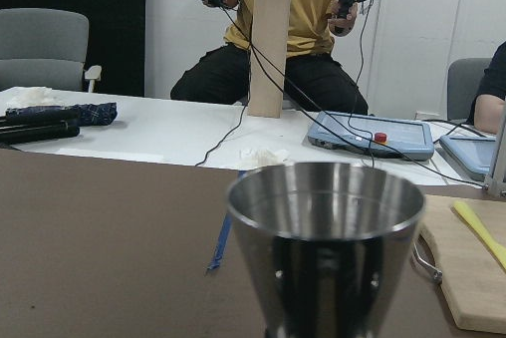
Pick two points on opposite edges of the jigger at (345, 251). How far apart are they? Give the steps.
Physical size ≈ 8.5 cm
Opposite edges: (242, 251), (410, 251)
Apparent size = 410 - 242 = 168 px
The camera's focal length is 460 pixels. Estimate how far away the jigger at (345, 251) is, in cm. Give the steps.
Distance = focal length · physical size / apparent size = 460 · 8.5 / 168 = 23.3 cm
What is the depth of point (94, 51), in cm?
238.8
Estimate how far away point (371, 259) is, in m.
0.217
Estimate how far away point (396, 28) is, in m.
2.511
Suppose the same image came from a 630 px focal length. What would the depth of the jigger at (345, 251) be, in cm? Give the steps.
Distance = focal length · physical size / apparent size = 630 · 8.5 / 168 = 31.9 cm
